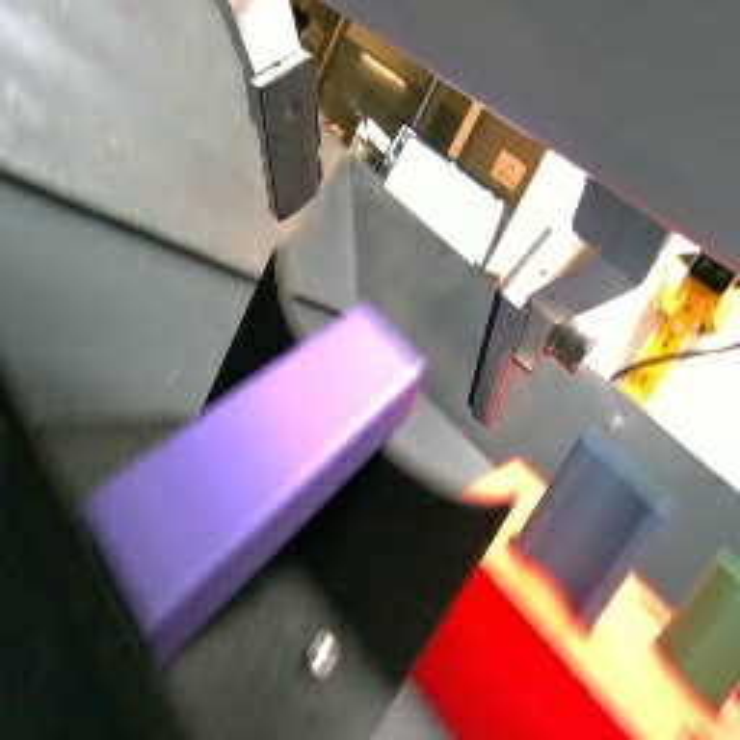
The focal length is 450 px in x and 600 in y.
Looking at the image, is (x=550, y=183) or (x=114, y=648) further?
(x=550, y=183)

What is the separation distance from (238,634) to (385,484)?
0.060 m

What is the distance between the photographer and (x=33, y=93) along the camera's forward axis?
26.9cm

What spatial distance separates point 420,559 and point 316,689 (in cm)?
4.5

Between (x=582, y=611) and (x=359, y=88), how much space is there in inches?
188.62

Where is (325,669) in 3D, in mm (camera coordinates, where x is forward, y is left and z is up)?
(138, 11, -69)

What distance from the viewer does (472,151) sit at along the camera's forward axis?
153.44 inches

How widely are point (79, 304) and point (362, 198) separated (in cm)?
50.6

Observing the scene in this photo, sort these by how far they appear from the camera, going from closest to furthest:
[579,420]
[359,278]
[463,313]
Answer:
1. [579,420]
2. [463,313]
3. [359,278]

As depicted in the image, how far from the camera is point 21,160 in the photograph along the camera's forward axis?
10.17 inches

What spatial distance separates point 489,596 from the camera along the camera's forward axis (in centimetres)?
16.9

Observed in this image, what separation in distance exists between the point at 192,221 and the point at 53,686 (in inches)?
12.40

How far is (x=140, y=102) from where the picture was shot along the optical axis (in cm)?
33.9

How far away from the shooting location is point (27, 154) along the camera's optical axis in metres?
0.262

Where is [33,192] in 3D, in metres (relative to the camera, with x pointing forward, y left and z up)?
(0.269, 0.198, 0.080)

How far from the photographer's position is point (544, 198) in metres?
0.695

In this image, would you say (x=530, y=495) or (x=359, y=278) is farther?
(x=359, y=278)

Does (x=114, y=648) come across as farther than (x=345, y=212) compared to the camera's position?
No

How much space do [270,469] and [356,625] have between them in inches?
2.65

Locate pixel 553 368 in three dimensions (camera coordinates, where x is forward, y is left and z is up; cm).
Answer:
(54.7, -23.3, 0.1)

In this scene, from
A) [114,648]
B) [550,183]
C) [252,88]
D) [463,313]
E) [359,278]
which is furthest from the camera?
[550,183]

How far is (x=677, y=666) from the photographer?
222mm

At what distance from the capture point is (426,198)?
7.293 ft
